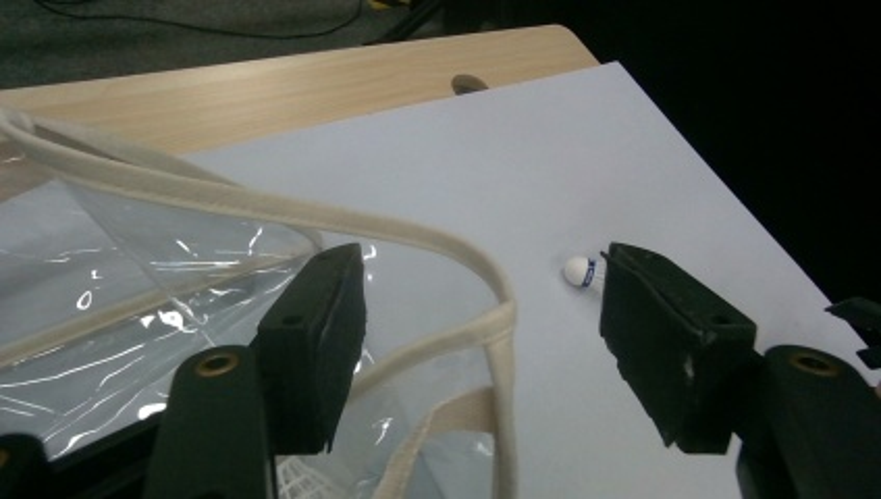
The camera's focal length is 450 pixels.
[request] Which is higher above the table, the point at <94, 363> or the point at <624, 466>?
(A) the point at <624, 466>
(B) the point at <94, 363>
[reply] (A)
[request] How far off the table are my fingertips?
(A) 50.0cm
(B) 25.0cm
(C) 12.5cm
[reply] (B)
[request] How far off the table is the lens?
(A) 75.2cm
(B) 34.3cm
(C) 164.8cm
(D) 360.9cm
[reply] (B)
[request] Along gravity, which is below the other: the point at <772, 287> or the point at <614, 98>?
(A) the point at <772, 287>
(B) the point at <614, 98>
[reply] (B)
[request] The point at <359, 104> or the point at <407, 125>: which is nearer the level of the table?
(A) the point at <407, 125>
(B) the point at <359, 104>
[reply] (B)
